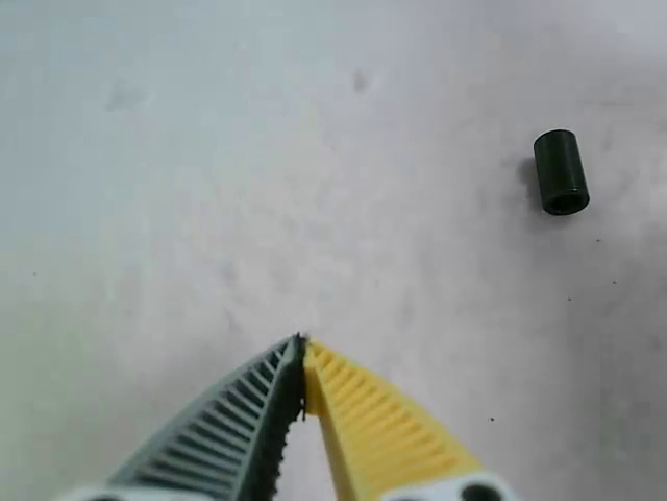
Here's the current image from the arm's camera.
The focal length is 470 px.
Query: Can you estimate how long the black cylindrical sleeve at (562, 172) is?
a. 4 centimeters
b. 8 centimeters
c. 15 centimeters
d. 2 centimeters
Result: a.
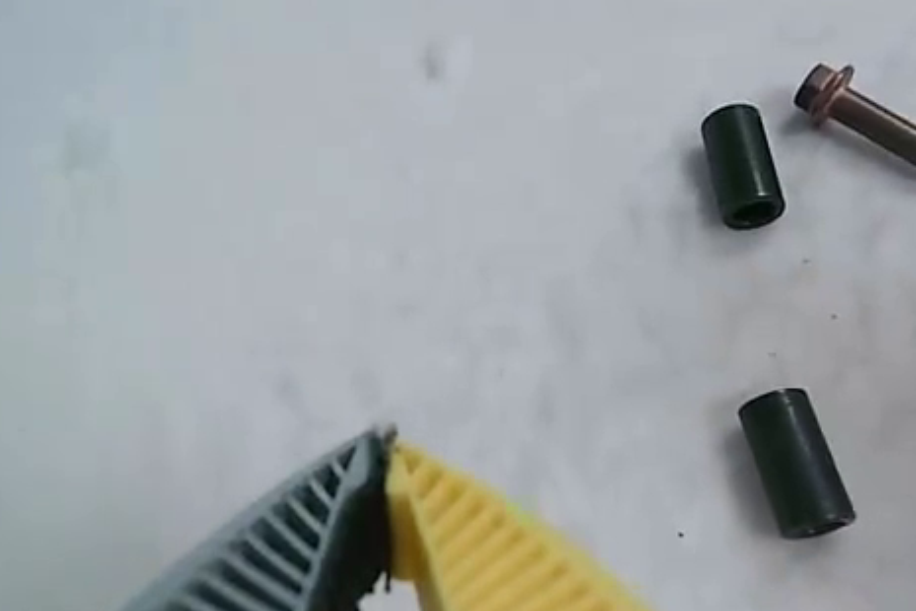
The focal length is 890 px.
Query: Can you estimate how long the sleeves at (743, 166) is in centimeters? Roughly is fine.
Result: 4 centimeters
